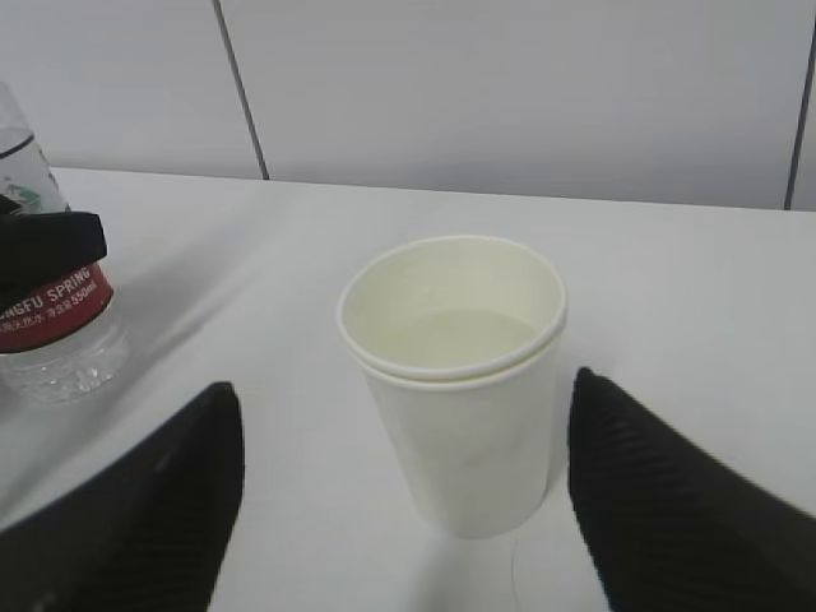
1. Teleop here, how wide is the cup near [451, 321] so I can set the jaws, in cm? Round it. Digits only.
6
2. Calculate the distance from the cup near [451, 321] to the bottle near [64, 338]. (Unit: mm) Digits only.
211
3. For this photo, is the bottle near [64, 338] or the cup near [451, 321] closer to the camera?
cup
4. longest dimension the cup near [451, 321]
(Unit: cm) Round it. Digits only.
11
